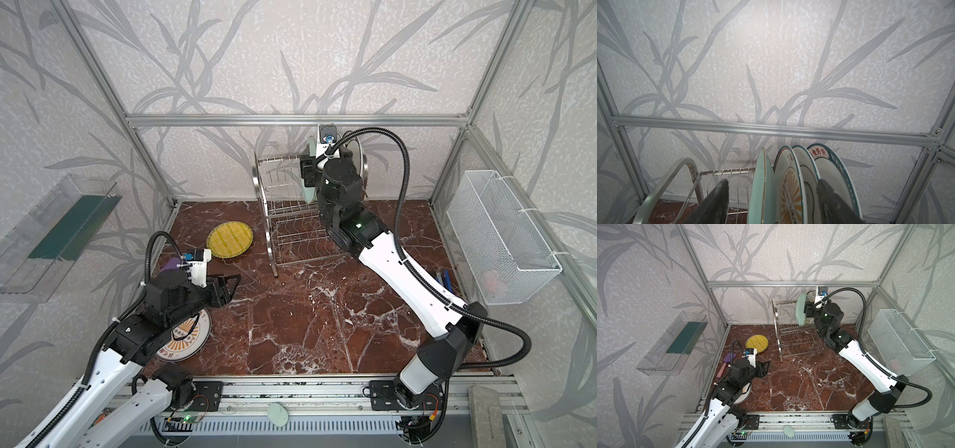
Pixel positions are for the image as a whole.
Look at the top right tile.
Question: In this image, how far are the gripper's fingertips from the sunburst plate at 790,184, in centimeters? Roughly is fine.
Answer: approx 17 centimeters

